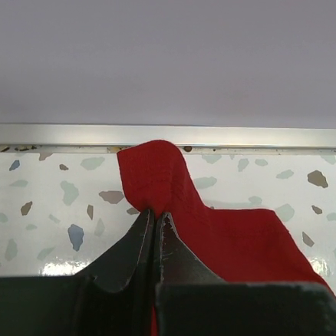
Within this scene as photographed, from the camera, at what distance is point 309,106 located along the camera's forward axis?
27.1 centimetres

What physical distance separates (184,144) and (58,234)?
140 mm

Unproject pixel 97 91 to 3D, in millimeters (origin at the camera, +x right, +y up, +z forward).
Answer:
(-59, 64, 250)

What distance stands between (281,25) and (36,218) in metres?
0.233

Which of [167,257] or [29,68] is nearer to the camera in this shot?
[167,257]

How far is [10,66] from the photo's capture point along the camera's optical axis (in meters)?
0.220

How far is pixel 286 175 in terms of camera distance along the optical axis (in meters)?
0.269

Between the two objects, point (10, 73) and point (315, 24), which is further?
point (10, 73)

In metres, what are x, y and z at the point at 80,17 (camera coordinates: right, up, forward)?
(-0.052, 0.090, 0.177)

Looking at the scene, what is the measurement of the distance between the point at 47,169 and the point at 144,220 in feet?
0.554

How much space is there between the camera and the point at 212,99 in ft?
0.862

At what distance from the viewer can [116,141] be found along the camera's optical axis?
295 mm

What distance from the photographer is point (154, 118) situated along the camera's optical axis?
0.957 feet

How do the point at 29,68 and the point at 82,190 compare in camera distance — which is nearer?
the point at 29,68

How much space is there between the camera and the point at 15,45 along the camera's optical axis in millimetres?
200

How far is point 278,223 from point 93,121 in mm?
196

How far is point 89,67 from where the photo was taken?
0.727 feet
